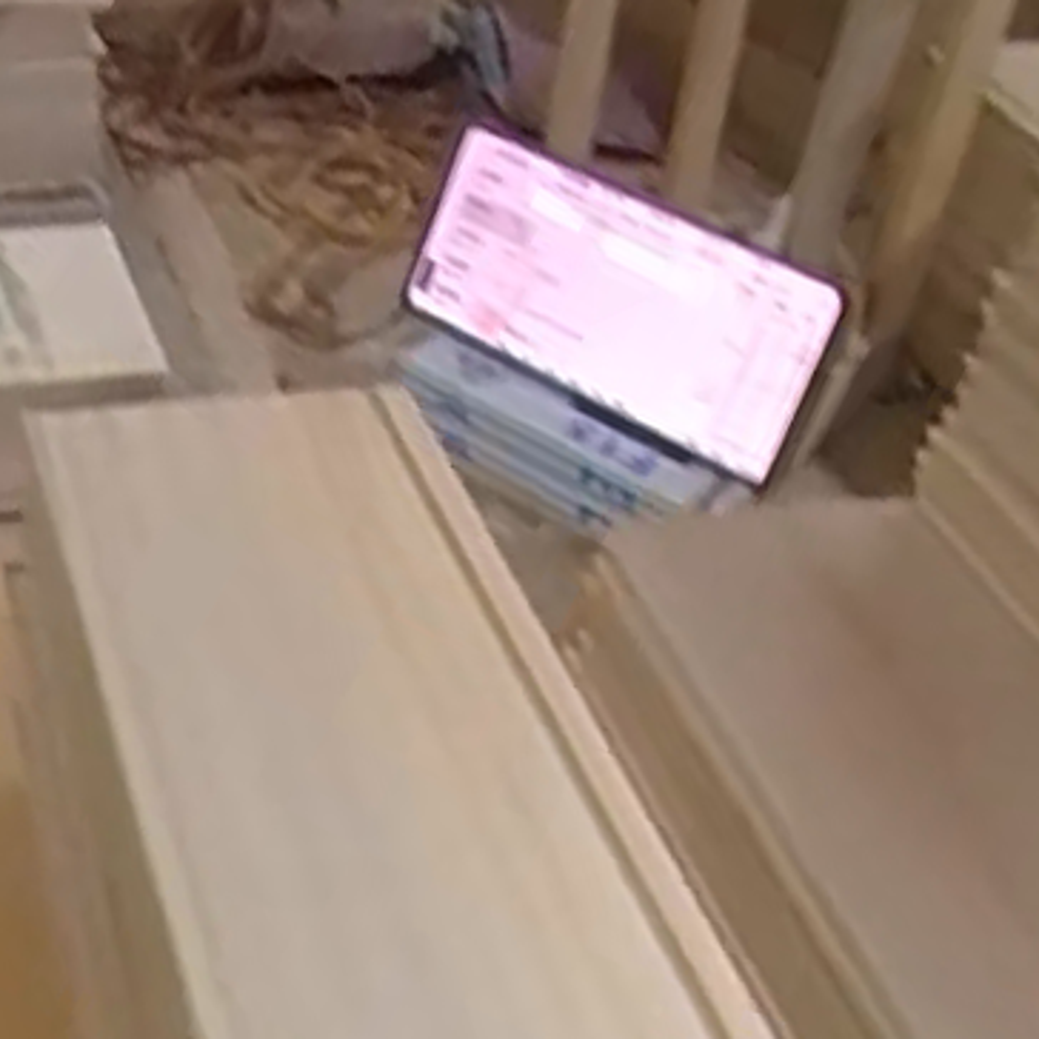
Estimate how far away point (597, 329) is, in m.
0.607
